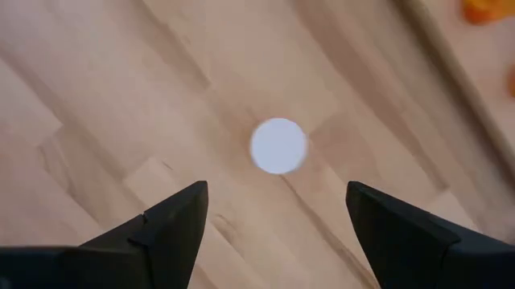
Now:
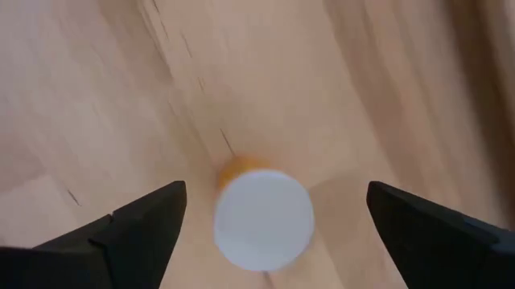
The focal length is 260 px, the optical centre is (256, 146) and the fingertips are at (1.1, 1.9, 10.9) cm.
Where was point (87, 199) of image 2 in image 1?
[176, 165]
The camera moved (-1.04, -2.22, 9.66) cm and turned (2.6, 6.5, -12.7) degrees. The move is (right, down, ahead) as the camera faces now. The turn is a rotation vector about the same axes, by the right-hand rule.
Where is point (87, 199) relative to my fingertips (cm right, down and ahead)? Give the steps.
Same point in image 1: (176, 165)
Lens distortion: small
Corrected for the turn = (176, 165) rotated by (-2.6, -6.5, 12.7) degrees = (139, 156)
Parallax in x = 139 − 87 = 52 px
Pixels from centre = 139 − 256 = -117 px
Depth = (focal length × move right − pixels from centre × move ahead) / parallax = (260 × (-1.04) − (-117) × 9.66) / 52 = (-270.4 − (-1130.22)) / 52 = 859.82 / 52 = 16.5 cm
Right of the camera = (x − centre x) × depth / focal length = (87 − 256) × 16.5 / 260 = -10.7 cm
Down from the camera = (y − centre y) × depth / focal length = (199 − 146) × 16.5 / 260 = 3.4 cm
Offset = (right, down, depth) − fingertips = (-10.7, 3.4, 16.5) − (1.1, 1.9, 10.9) = (-11.8, 1.5, 5.6) cm
Between the fingers? no
